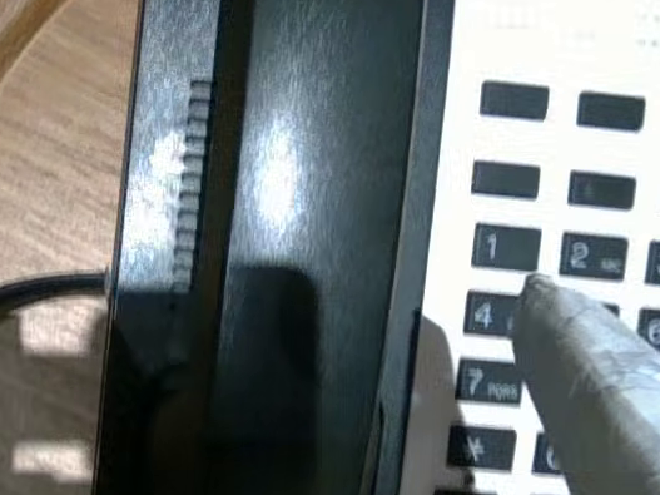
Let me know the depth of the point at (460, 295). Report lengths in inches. 8.1 in
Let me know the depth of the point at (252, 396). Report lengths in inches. 6.3 in
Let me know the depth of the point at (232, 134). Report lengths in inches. 6.3 in
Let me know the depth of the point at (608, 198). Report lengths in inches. 8.4 in
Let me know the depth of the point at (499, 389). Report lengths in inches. 8.0 in
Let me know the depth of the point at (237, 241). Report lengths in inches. 6.2 in
